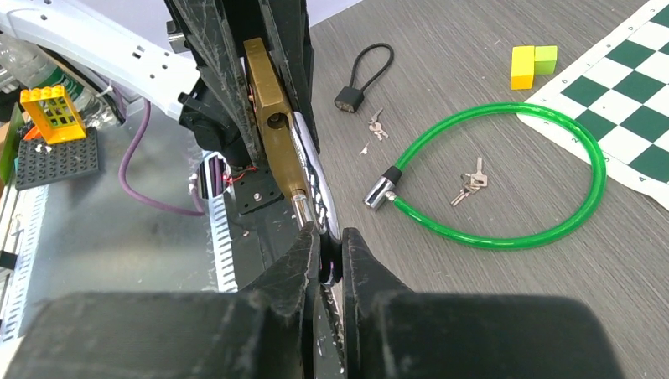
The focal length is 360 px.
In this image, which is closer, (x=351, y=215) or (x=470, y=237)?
(x=470, y=237)

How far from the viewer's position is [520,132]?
0.429 metres

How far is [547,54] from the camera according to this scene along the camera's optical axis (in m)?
0.438

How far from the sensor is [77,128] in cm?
69.5

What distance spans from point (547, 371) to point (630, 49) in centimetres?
56.0

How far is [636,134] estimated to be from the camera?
381mm

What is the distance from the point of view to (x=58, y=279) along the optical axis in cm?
57.2

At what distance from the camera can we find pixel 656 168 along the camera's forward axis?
0.357 meters

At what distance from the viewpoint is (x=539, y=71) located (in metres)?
0.453

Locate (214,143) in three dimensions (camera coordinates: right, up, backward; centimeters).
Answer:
(-15.6, 5.9, -47.3)

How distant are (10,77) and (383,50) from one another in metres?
1.088

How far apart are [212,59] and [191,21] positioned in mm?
17

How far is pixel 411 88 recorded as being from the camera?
1.705 ft

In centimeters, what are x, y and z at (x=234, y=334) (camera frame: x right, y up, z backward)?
(-0.9, -1.3, -3.2)

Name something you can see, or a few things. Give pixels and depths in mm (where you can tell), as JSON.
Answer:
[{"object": "small black cable padlock", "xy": [350, 98]}, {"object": "brass padlock", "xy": [268, 90], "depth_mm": 142}, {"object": "chrome shackle", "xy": [313, 168], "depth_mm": 126}, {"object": "green cable lock", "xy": [493, 243]}]

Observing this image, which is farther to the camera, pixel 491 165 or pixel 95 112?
pixel 95 112

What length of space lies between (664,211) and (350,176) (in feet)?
1.086
